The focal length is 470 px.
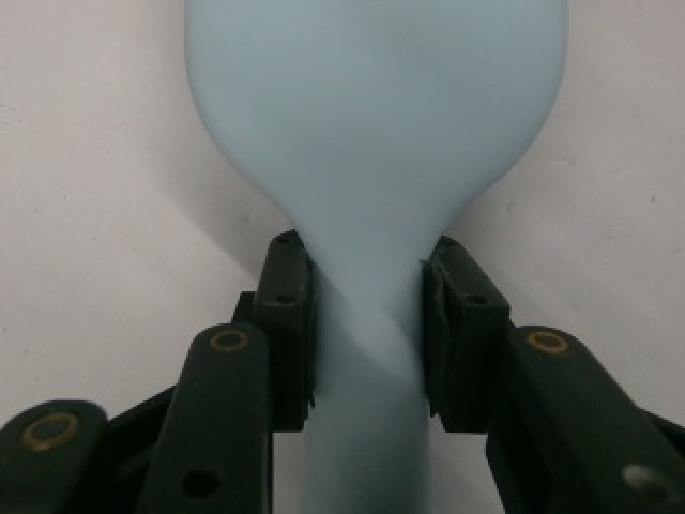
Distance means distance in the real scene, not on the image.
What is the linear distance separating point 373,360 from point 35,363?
87mm

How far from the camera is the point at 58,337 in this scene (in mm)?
113

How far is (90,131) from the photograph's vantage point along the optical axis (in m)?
0.12

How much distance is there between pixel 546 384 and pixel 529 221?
0.06m

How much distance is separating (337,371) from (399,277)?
0.83 inches

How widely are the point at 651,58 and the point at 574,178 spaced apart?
3.8 cm

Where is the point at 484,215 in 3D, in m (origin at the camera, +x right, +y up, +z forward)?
(0.035, 0.010, 0.117)

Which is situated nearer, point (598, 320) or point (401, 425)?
point (401, 425)

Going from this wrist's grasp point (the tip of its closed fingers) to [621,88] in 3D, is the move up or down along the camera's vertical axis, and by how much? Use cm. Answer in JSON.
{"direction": "up", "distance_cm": 4.9}

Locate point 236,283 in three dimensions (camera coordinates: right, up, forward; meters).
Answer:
(-0.026, -0.007, 0.115)

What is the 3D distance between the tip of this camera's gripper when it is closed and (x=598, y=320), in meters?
0.06

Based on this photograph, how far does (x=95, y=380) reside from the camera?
112 millimetres

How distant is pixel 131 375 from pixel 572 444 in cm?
9.9

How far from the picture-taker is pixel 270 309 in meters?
0.07

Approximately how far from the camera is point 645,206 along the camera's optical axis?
117 millimetres

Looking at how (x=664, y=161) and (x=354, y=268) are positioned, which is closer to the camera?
(x=354, y=268)

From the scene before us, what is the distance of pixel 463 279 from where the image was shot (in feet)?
0.27

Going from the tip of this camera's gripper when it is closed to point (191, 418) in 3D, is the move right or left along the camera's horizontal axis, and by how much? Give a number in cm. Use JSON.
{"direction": "left", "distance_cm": 2.3}

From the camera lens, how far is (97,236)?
0.12 meters

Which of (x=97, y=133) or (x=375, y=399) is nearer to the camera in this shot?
(x=375, y=399)

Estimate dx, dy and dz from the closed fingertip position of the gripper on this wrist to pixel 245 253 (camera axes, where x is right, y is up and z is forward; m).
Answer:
(-0.029, 0.007, 0.003)

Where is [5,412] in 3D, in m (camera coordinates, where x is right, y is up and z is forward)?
(-0.084, -0.039, 0.111)

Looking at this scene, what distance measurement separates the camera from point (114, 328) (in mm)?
114

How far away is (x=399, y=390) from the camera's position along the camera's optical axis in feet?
0.28

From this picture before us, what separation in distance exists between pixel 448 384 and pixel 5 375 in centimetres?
10.8
